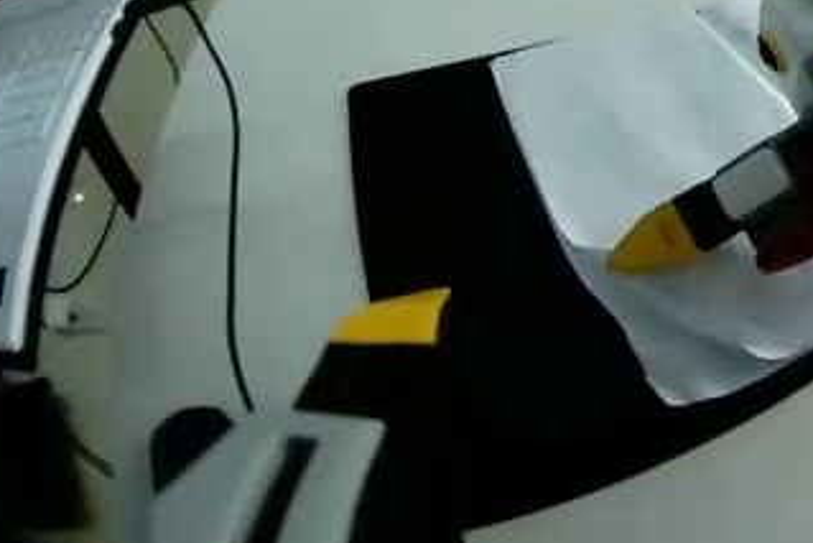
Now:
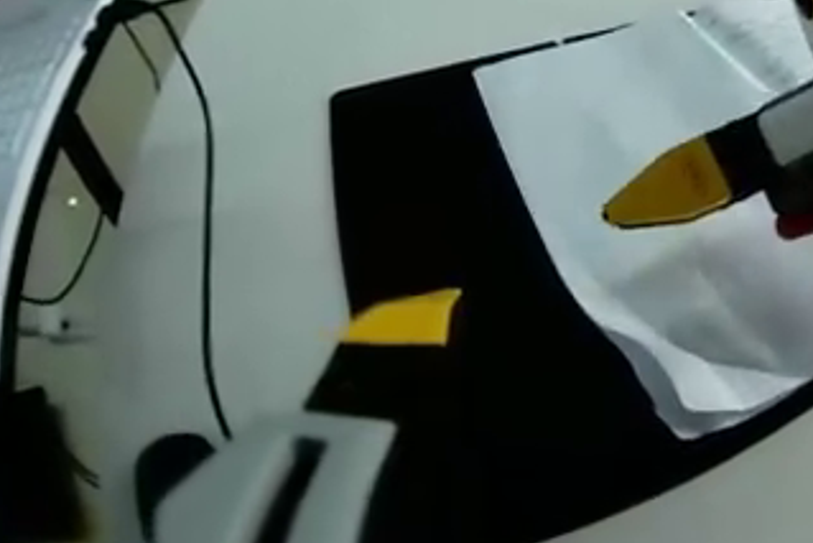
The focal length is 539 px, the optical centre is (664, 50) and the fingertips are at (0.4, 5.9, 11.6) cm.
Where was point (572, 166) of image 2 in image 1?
[582, 152]
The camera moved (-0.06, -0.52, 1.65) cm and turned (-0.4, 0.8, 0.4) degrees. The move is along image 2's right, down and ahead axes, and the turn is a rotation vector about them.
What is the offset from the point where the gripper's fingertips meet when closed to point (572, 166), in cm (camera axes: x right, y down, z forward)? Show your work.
Same point in image 1: (582, 152)
Lens distortion: too large to triangulate
Depth by eye ≈ 31.2 cm
Right of the camera ≈ -5.5 cm
Down from the camera ≈ 6.9 cm
Offset = (right, down, depth) - fingertips = (-5.5, 6.9, 31.2) - (0.4, 5.9, 11.6) = (-5.9, 1.0, 19.6) cm
Would closing now pinch that exact spot? no
